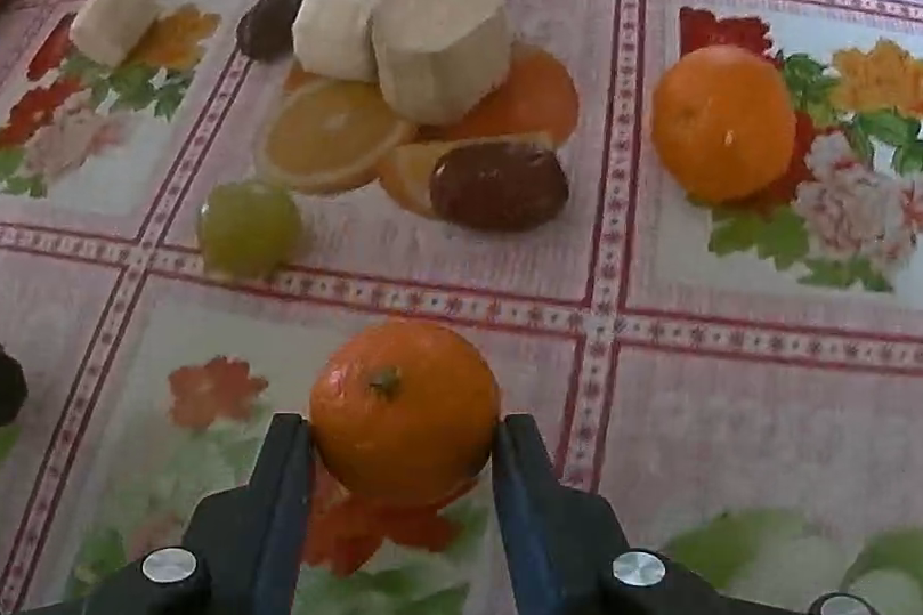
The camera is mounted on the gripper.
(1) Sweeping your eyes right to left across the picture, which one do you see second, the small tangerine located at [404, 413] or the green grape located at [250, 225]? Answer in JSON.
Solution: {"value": "the green grape"}
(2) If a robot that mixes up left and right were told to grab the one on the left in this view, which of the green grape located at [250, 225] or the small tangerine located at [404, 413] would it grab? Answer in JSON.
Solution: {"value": "the small tangerine"}
